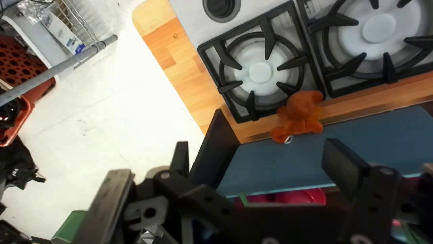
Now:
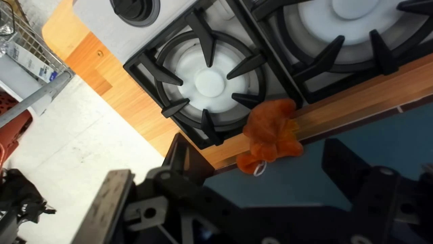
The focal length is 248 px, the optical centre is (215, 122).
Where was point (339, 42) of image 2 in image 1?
[362, 57]
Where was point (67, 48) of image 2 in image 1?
[149, 28]
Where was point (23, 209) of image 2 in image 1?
[13, 173]
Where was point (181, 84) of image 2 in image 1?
[240, 69]
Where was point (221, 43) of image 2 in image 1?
[278, 44]
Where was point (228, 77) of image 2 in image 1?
[277, 69]
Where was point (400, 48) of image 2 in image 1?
[401, 67]
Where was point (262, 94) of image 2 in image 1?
[299, 85]
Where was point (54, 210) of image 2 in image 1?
[43, 179]
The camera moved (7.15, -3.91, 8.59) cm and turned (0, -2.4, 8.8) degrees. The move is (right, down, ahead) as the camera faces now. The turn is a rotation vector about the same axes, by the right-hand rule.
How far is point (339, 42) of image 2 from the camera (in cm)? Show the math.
Same point in image 1: (362, 57)
Lens distortion: small
With the camera's turn undone = (362, 57) rotated by (0, 2.4, -8.8) degrees = (364, 32)
Disparity in x = 364 - 339 = 25 px
Pixels from centre = 364 - 215 = 149 px
Depth = (focal length * move right - pixels from centre * move ahead) / disparity = (248 * 7.15 - 149 * 8.59) / 25 = (1773.2 - 1279.91) / 25 = 493.29 / 25 = 19.7 cm
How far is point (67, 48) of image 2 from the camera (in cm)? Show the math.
Same point in image 1: (149, 28)
Lens distortion: small
With the camera's turn undone = (149, 28) rotated by (0, 2.4, -8.8) degrees = (147, 39)
Disparity in x = 147 - 67 = 80 px
Pixels from centre = 147 - 215 = -68 px
Depth = (focal length * move right - pixels from centre * move ahead) / disparity = (248 * 7.15 - (-68) * 8.59) / 80 = (1773.2 - (-584.12)) / 80 = 2357.32 / 80 = 29.5 cm
